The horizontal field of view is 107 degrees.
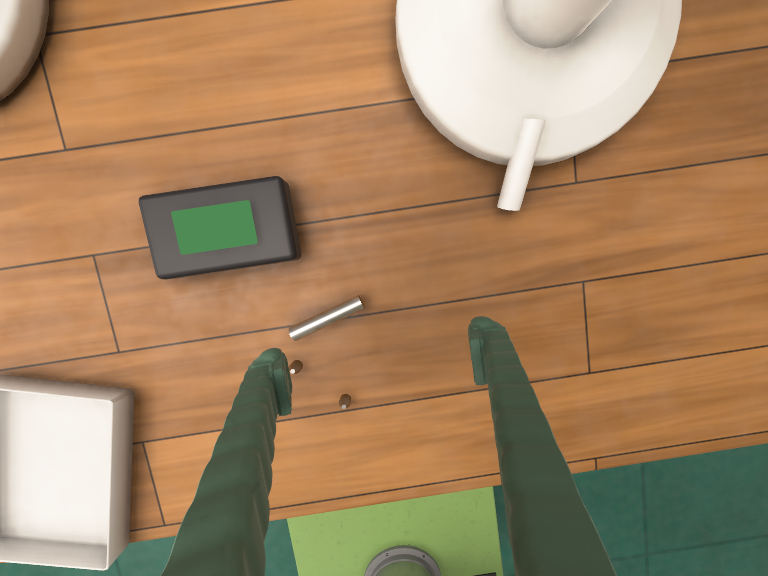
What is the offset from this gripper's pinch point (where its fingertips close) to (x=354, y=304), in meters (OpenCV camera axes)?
(-0.034, -0.034, 0.132)

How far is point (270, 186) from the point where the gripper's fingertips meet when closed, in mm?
235

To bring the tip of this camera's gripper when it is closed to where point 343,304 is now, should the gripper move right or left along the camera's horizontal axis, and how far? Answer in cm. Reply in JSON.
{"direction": "left", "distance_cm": 4.8}

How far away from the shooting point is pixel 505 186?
0.343 m

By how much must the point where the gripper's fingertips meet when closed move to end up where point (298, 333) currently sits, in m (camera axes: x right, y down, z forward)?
(-0.106, 0.003, 0.135)

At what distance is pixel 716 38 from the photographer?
0.353 metres

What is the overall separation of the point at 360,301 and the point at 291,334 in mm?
98

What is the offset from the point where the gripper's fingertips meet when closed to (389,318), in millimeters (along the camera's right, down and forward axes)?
(11, -13, 155)

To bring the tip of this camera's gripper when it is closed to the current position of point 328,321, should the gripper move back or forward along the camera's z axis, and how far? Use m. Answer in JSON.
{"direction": "forward", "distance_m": 0.134}

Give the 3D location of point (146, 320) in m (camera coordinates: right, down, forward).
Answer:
(-0.314, 0.043, 0.375)

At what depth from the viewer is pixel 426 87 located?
31.6 centimetres

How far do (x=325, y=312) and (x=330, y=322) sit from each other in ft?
0.047

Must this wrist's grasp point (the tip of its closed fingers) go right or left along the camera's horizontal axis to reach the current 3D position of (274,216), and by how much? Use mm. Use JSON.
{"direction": "left", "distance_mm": 124}

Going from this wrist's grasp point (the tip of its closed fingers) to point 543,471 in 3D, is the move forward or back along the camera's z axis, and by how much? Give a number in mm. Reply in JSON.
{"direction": "back", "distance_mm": 150}

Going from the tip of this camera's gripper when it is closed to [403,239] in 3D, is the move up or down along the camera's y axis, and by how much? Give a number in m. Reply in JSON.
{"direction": "up", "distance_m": 0.118}

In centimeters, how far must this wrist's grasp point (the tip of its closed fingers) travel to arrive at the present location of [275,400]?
8.2

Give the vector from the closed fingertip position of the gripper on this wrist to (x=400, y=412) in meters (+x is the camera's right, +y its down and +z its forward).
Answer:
(0.027, 0.120, 0.170)

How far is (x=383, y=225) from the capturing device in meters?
0.368

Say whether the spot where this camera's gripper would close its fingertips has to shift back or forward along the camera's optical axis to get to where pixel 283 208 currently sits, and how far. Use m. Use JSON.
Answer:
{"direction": "forward", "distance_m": 0.103}
